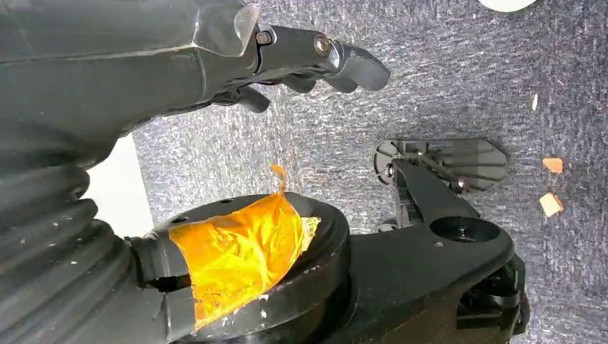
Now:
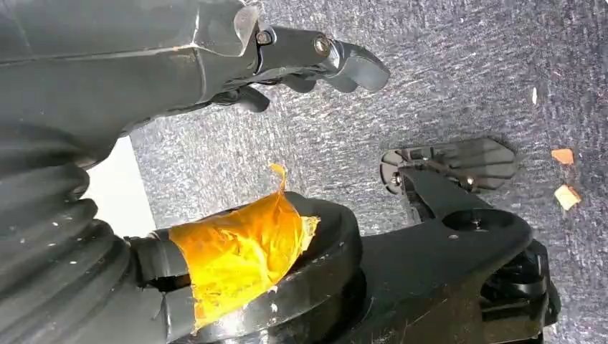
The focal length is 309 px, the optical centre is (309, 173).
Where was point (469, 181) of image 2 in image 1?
[460, 184]
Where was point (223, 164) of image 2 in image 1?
[217, 136]
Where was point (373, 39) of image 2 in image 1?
[382, 25]
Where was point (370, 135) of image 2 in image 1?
[368, 123]
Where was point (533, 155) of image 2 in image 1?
[524, 161]
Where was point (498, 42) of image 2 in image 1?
[507, 43]
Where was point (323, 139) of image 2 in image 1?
[320, 122]
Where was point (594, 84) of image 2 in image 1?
[594, 97]
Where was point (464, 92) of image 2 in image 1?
[466, 90]
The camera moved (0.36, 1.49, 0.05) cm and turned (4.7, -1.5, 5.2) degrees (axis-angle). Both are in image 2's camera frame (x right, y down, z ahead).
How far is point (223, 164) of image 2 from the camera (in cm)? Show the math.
Same point in image 1: (217, 136)
Lens distortion: small
With the camera's turn undone = (217, 136) rotated by (-4.7, 1.5, -5.2) degrees = (224, 170)
Disparity in y = 170 - 164 = 6 px, too small to triangulate
Estimated depth: about 78.7 cm
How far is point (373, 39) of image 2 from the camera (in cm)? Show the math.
Same point in image 1: (382, 25)
Lens distortion: small
With the camera's turn undone = (382, 25) rotated by (-4.7, 1.5, -5.2) degrees = (376, 48)
Disparity in y = 48 - 39 = 9 px, too small to triangulate
Estimated depth: about 52.4 cm
